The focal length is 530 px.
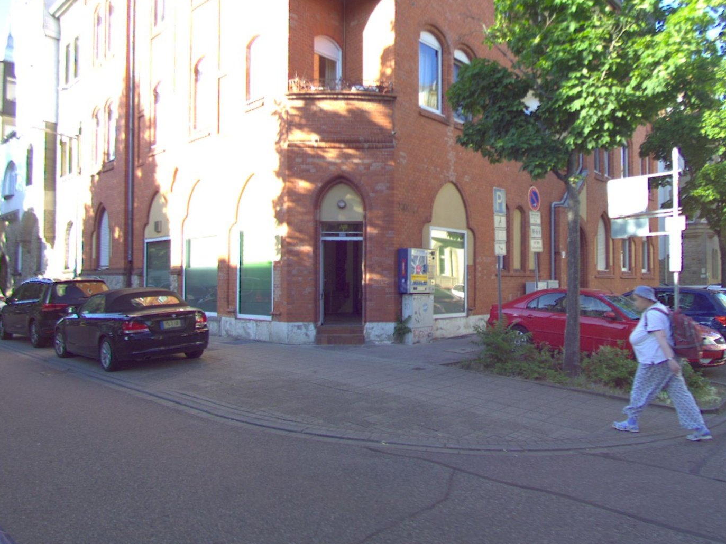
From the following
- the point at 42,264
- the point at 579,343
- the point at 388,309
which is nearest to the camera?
the point at 579,343

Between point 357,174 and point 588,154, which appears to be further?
point 357,174

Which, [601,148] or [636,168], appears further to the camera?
[636,168]

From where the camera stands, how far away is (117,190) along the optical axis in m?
18.8

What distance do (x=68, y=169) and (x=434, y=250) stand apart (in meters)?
17.9

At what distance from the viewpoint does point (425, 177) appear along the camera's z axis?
12960 millimetres

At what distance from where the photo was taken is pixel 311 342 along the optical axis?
1219cm

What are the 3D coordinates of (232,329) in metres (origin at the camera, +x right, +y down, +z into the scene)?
(-3.31, 1.43, 13.83)

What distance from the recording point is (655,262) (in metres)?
25.1

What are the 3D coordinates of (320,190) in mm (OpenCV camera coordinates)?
(-970, -1833, 12246)

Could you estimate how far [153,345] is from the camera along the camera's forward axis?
369 inches

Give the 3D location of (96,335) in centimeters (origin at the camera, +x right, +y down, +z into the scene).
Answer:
(-475, 110, 985)

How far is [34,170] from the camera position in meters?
26.5

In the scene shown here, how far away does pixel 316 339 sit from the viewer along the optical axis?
12.1 m

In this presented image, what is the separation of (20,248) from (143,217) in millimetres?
13515

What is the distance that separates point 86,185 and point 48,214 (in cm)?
498

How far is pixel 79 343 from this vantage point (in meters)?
10.7

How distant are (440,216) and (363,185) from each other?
8.08ft

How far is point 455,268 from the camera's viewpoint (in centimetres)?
1414

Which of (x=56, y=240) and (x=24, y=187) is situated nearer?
(x=56, y=240)

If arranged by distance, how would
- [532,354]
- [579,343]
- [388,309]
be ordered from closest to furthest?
1. [579,343]
2. [532,354]
3. [388,309]

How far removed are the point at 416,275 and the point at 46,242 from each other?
19.7 m

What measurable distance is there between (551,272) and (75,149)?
1980 cm
